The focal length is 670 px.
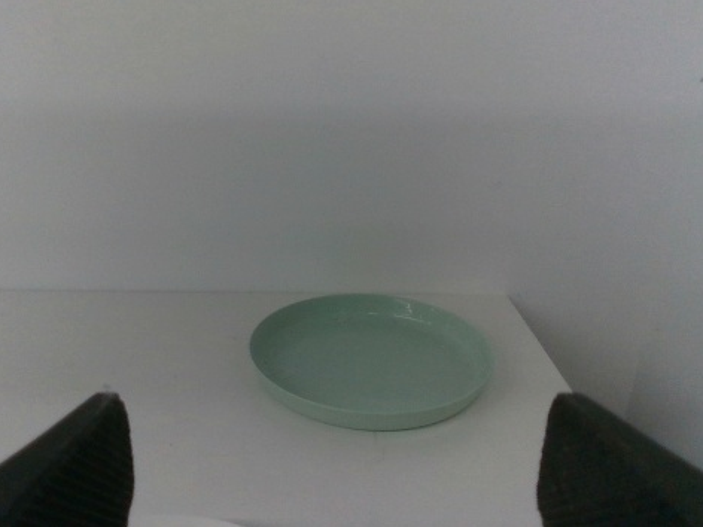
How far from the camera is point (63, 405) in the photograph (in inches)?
18.08

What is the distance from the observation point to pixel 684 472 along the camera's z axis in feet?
0.30

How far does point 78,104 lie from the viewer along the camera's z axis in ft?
1.89

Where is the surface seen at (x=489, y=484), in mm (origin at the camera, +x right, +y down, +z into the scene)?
(85, 137, 426)

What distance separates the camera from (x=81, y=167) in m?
0.60

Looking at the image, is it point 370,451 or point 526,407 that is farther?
point 526,407

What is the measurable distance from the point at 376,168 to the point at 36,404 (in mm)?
352

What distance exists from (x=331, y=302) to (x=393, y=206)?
0.11 m

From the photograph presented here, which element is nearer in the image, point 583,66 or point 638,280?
point 583,66

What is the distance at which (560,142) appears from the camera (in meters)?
0.64

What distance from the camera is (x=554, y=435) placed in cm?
11.6

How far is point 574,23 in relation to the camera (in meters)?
0.60

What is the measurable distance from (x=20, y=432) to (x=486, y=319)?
0.40m

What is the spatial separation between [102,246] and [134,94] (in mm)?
151

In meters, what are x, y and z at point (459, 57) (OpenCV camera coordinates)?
(0.094, -0.180, 0.599)

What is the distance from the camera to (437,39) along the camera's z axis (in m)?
0.59

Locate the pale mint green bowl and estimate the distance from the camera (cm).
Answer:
(371, 361), 55.1 cm

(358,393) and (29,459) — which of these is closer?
(29,459)
